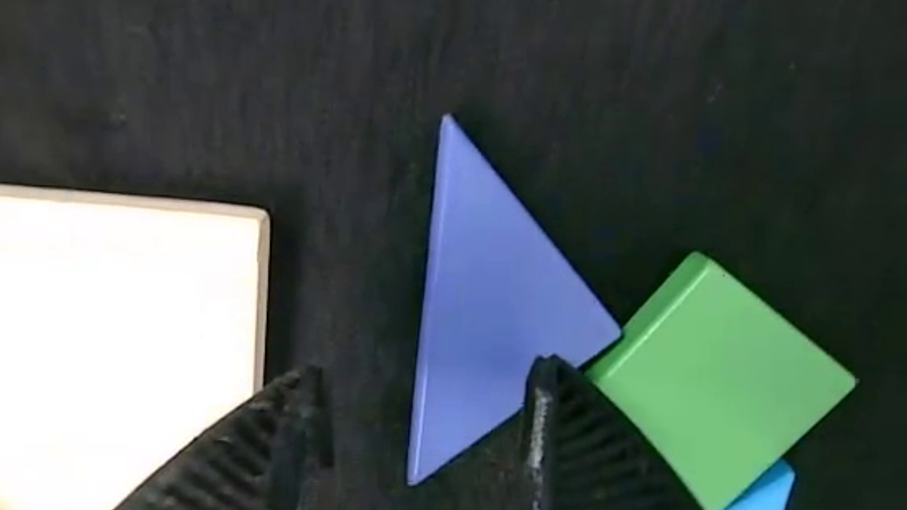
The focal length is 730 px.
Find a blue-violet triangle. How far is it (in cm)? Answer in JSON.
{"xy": [493, 302], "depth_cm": 12.4}
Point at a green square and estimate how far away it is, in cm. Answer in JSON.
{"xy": [720, 374], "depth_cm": 12.7}
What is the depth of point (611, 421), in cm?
11.0
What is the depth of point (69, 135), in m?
0.128
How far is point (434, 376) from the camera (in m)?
0.129
